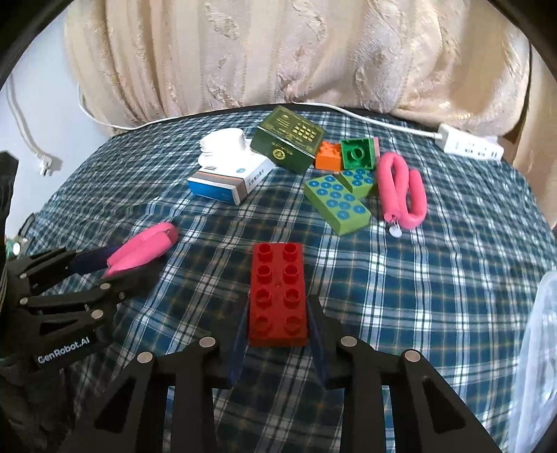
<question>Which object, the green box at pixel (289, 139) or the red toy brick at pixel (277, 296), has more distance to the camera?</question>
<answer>green box</answer>
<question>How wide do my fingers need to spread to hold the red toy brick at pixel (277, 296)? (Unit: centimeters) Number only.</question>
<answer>2.9</answer>
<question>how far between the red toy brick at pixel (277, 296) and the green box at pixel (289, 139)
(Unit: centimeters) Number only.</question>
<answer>15.4</answer>
